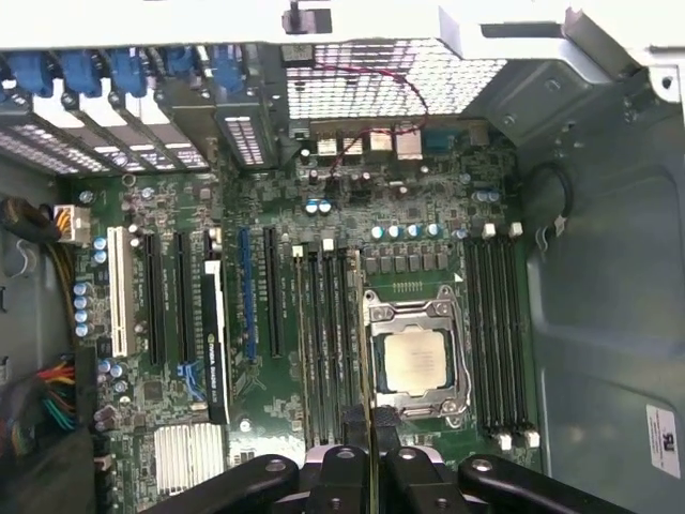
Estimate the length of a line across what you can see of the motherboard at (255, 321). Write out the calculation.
Actual size ≈ 31.7 cm
Endpoints: (79, 341), (526, 292)
Size in pixels = √((526 - 79)² + (341 - 292)²) = 450 px
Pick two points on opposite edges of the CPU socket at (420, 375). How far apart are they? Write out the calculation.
Actual size ≈ 8.3 cm
Endpoints: (411, 301), (426, 418)
Size in pixels = √((426 - 411)² + (418 - 301)²) = 118 px
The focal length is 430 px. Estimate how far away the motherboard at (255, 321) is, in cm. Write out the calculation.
Depth = focal length × actual size / size in pixels = 430 × 31.7 / 450 = 30.3 cm
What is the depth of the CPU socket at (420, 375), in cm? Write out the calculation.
Depth = focal length × actual size / size in pixels = 430 × 8.3 / 118 = 30.2 cm
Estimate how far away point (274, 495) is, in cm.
9.9
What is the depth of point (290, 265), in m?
0.301
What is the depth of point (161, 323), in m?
0.289
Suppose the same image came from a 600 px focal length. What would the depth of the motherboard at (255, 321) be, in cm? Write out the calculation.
Depth = focal length × actual size / size in pixels = 600 × 31.7 / 450 = 42.3 cm
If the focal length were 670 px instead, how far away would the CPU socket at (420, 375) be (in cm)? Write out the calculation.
Depth = focal length × actual size / size in pixels = 670 × 8.3 / 118 = 47.1 cm
